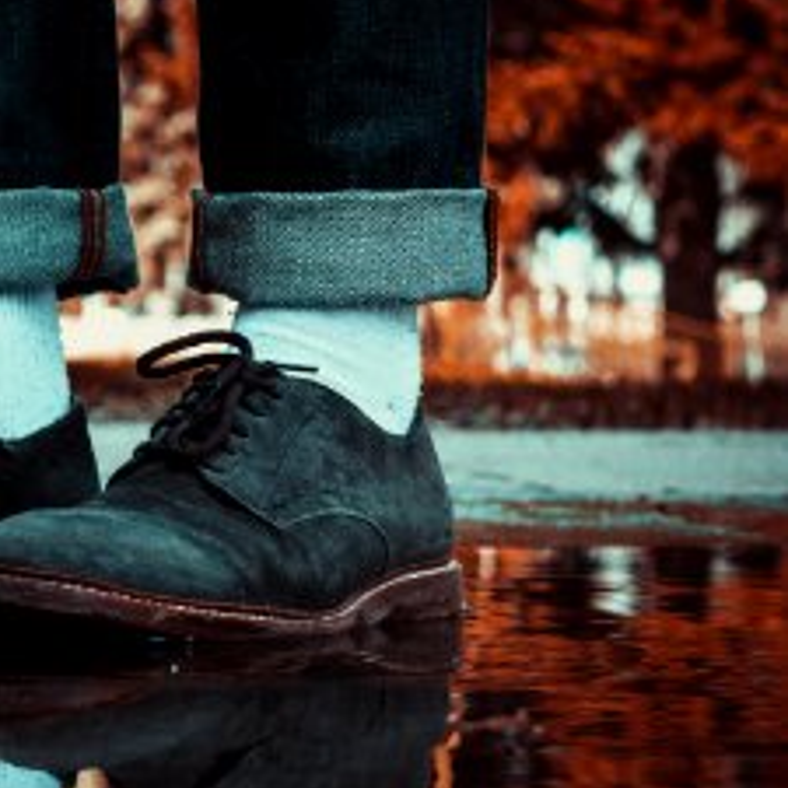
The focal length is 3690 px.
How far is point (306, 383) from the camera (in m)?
1.864
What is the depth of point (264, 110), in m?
1.887
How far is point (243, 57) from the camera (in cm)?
189.1
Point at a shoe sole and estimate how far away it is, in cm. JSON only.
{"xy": [222, 614], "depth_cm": 173.7}
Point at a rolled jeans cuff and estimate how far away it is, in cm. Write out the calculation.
Location: (344, 246)
Edges: (194, 250), (495, 243)
Size in pixels = sqrt((495 - 194)**2 + (250 - 243)**2) = 301 px
True size ~ 15.4 cm
Distance = focal length * true size / size in pixels = 3690 * 15.4 / 301 = 188.8 cm
